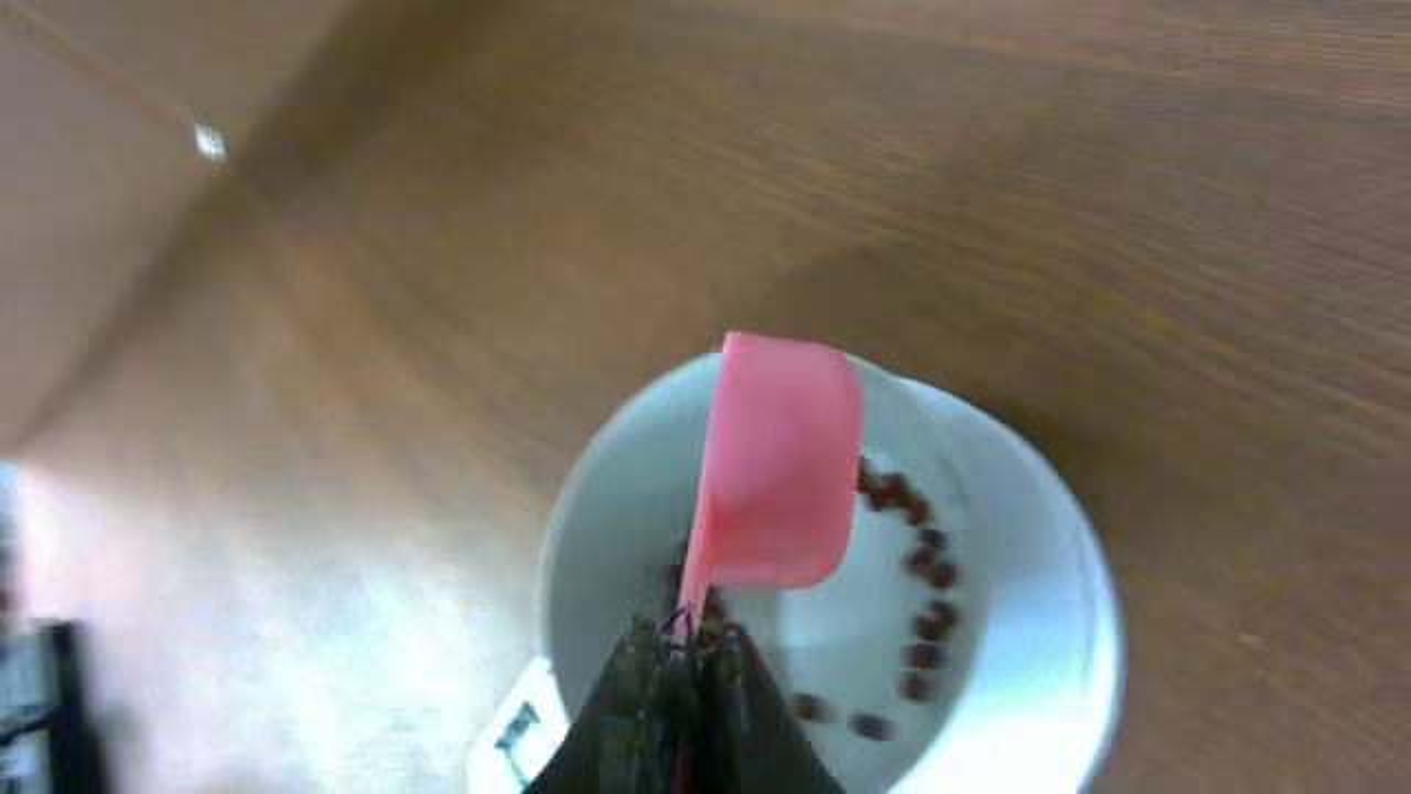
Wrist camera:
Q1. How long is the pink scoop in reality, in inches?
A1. 1.6

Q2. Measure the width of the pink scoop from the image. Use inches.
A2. 0.9

